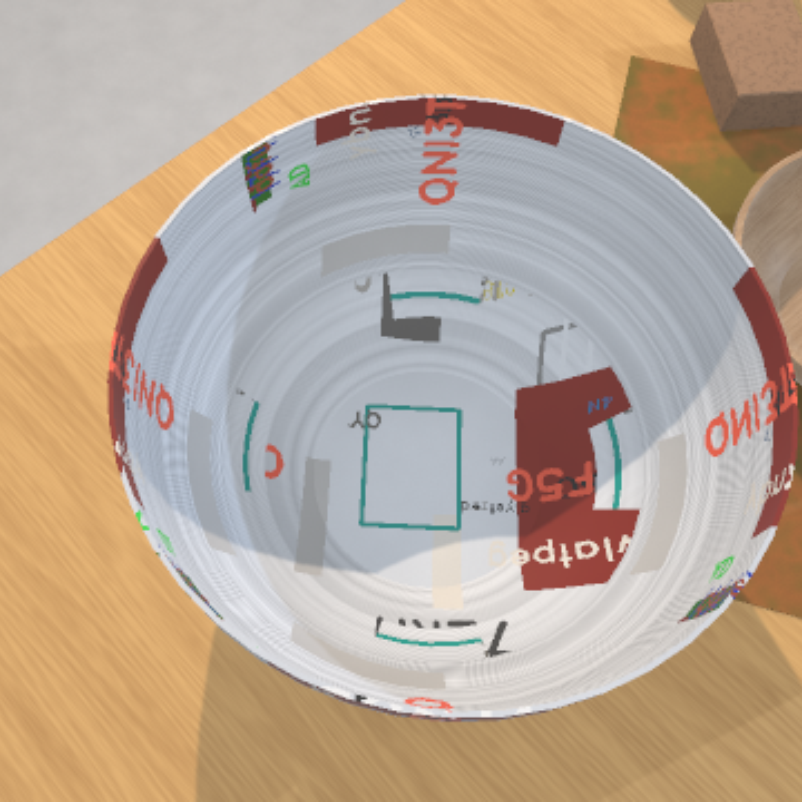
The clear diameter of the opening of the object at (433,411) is 197 millimetres.
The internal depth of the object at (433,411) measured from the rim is 99 millimetres.
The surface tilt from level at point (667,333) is 65 degrees.
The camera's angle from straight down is 25 degrees.
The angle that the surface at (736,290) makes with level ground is 87 degrees.
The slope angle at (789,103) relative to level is 89 degrees.
